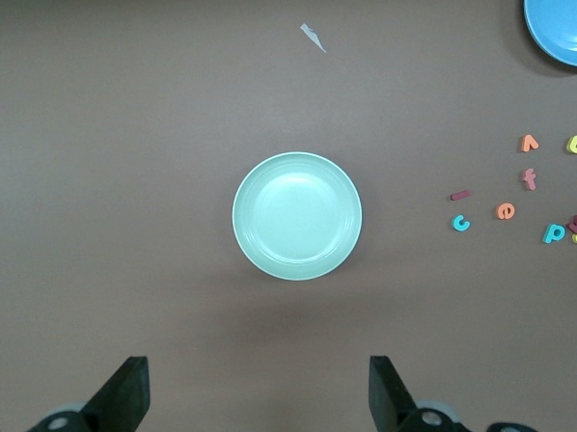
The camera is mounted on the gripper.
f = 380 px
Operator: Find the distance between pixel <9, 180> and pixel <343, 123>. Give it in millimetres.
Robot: Roughly 547 mm.
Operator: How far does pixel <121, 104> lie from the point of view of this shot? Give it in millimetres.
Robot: 586 mm or so.
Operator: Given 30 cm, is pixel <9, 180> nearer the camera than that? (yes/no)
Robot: No
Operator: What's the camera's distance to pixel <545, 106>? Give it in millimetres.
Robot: Its depth is about 573 mm.
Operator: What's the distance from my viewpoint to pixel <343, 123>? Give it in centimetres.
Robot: Estimated at 58.2 cm.
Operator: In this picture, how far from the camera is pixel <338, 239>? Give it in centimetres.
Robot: The depth is 58.6 cm.
